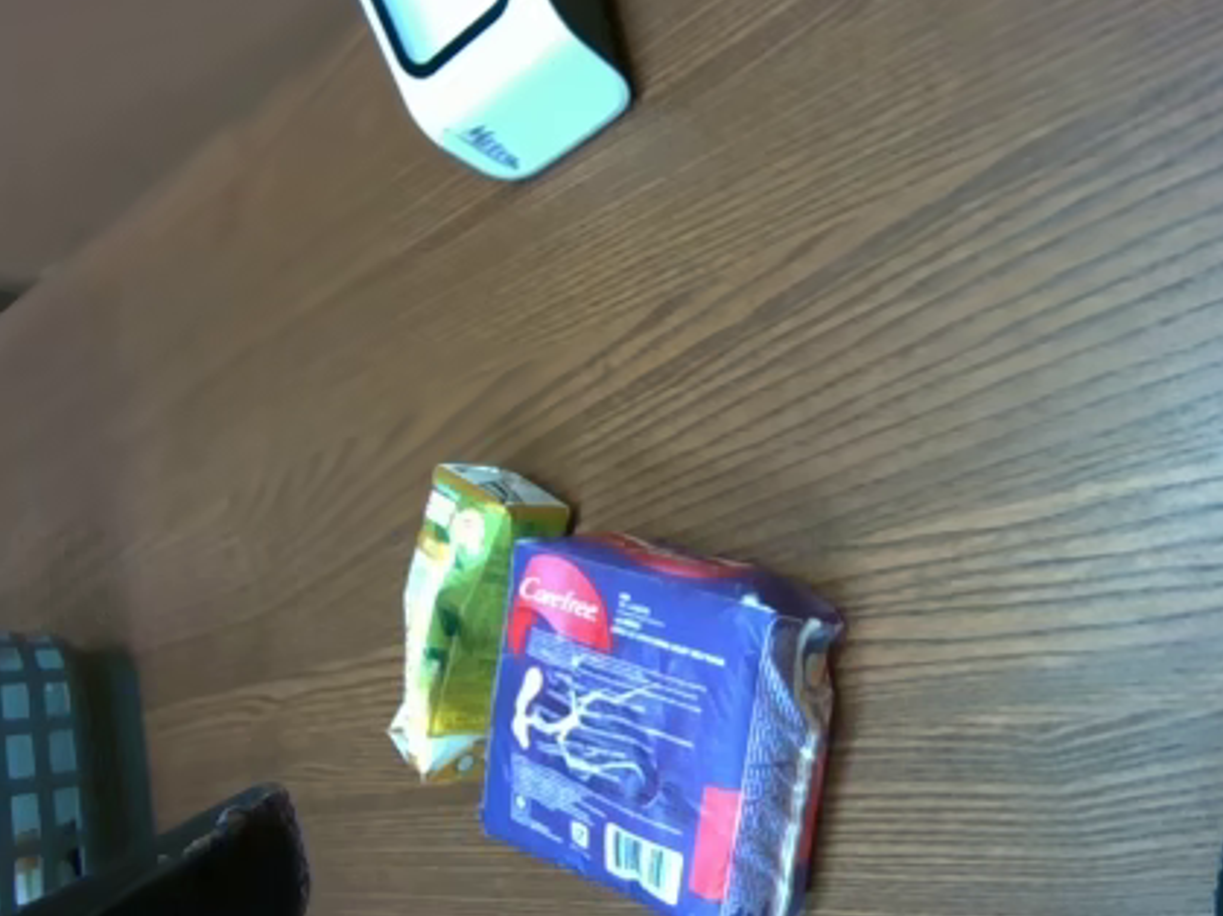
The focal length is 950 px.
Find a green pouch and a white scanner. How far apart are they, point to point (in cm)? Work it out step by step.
Green pouch: at (462, 614), depth ≈ 40.6 cm
White scanner: at (488, 42), depth ≈ 39.0 cm
Gap in the image plane ≈ 23.9 cm
Depth gap = 40.6 - 39.0 = 1.6 cm
Distance = √(gap in the image plane² + depth gap²) = √(23.9² + 1.6²) = 24.0 cm
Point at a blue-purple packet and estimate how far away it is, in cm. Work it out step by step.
Pixel: (649, 736)
Edge pixels: (634, 897), (684, 557)
Span in pixels = √((684 - 634)² + (897 - 557)²) = 344 px
Actual span ≈ 11.8 cm
Distance = focal length · actual span / span in pixels = 950 · 11.8 / 344 = 32.6 cm
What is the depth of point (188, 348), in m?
0.642
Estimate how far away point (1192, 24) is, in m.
0.297
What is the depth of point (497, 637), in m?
0.415
